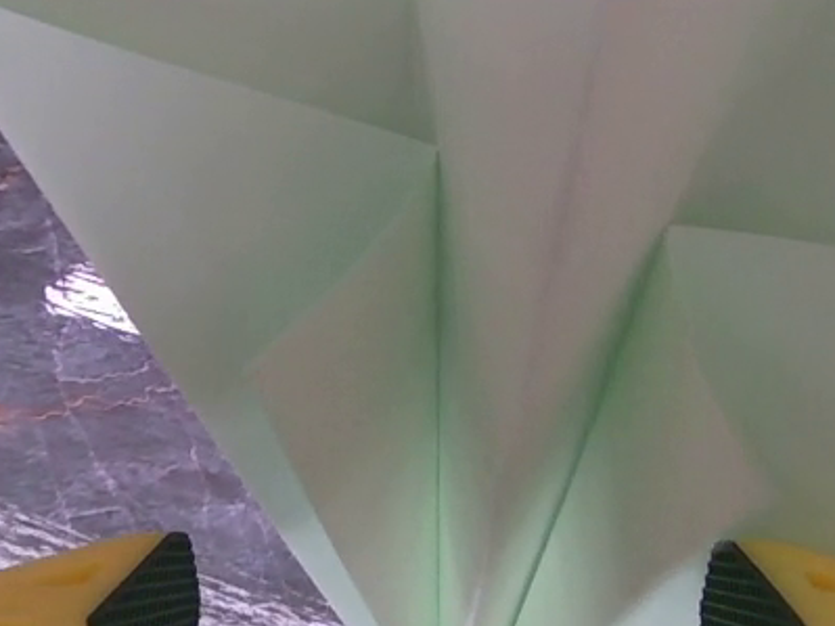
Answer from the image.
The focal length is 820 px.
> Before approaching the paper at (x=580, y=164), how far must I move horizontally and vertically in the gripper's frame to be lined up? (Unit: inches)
Right 0.5 in, up 1.8 in.
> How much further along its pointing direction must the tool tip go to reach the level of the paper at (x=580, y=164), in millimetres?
9 mm.
